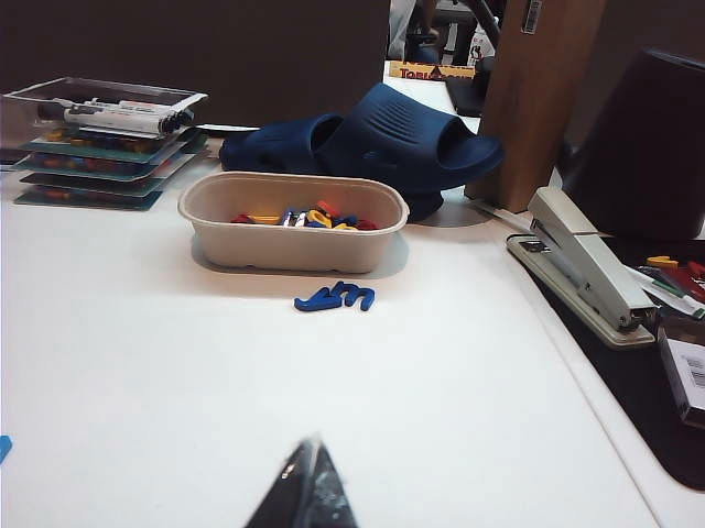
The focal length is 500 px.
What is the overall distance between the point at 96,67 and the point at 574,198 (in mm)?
597

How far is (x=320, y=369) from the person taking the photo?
12.70 inches

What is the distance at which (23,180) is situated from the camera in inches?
19.51

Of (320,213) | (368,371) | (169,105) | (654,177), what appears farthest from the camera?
(169,105)

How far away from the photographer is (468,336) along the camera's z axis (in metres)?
0.36

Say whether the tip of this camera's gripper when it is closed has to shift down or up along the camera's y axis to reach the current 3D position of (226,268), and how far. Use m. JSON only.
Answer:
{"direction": "up", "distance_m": 0.032}

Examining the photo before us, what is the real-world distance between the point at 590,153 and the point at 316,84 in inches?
13.50

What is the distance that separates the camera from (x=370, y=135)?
1.591ft

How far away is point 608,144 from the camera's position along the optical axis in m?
0.52

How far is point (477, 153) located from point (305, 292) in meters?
0.23

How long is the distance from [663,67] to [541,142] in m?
0.12

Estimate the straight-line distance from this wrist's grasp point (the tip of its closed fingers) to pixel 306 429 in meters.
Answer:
0.19

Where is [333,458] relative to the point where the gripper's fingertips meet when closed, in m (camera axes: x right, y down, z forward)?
(-0.005, 0.066, 0.170)

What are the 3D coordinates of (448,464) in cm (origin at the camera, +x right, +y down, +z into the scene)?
(4.8, 10.8, 26.8)

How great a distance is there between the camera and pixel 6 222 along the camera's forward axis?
0.45 meters

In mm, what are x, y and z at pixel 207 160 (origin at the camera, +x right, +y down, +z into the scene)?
(-188, -127, 624)

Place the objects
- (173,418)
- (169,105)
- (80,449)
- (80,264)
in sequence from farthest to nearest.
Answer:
1. (169,105)
2. (80,264)
3. (173,418)
4. (80,449)

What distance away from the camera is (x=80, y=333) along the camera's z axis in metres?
0.33

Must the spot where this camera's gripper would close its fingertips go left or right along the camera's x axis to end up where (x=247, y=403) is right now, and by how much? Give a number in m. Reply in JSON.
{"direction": "left", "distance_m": 0.056}

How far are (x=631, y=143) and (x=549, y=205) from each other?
0.15 meters

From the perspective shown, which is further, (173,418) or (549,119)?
(549,119)

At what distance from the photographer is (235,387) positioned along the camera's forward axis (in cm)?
30.3

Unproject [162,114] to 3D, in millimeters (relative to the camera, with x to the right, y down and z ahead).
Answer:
(-205, -154, 526)

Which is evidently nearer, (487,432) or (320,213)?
(487,432)

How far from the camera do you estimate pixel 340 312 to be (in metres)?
0.38

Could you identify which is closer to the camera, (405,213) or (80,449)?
(80,449)

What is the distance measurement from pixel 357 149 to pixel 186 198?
0.561 feet
